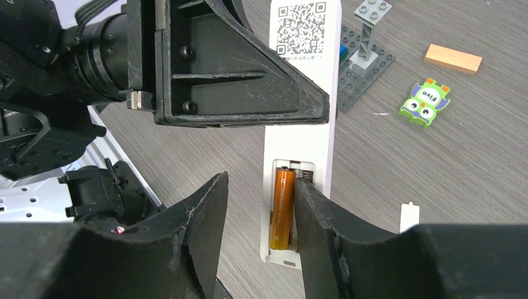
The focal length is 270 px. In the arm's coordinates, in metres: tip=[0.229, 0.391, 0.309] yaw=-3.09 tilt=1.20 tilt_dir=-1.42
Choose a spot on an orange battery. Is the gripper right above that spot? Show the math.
Orange battery: pixel (284, 183)
Where the gripper would land: (260, 180)
Offset right in the picture ~ 0.015 m
Offset up in the picture ~ -0.003 m
Picture right, in the arm's axes = (cos(yaw), sin(yaw)) = (cos(-3.09), sin(-3.09)) = (-0.999, -0.052)
Picture up, in the arm's axes = (-sin(yaw), cos(yaw)) = (0.052, -0.999)
Move = offset right * picture right + offset up * picture up = 0.015 * (-0.999, -0.052) + (-0.003) * (0.052, -0.999) = (-0.015, 0.002) m
Goal = tip + move = (0.229, 0.391) + (-0.015, 0.002) = (0.214, 0.393) m
Length of the move = sqrt((-0.015)**2 + 0.002**2) = 0.015 m
Lined up (within 0.02 m)? 0.015 < 0.02, so yes
